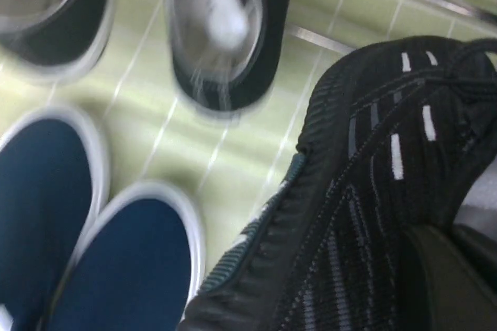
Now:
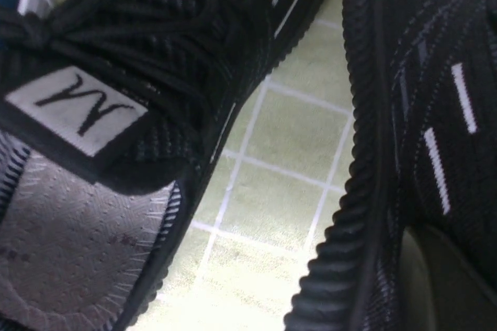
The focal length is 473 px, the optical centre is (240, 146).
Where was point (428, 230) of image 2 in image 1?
on the gripper
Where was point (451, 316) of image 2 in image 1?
on the gripper
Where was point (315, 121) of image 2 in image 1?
out of view
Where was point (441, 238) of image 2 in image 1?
on the gripper
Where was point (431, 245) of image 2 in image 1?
on the gripper
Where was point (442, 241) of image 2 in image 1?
on the gripper
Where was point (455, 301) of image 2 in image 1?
on the gripper
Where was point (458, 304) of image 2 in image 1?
on the gripper
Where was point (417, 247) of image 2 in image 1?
on the gripper
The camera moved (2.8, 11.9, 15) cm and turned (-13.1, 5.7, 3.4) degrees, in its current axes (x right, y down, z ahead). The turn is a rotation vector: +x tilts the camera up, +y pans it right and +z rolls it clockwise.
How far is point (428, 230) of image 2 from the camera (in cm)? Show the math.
Match in image 1: it moves with the camera, so can't triangulate
Depth by eye ≈ 10.9 cm
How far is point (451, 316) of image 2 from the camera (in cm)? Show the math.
Match in image 1: it moves with the camera, so can't triangulate
Depth by eye ≈ 7.0 cm
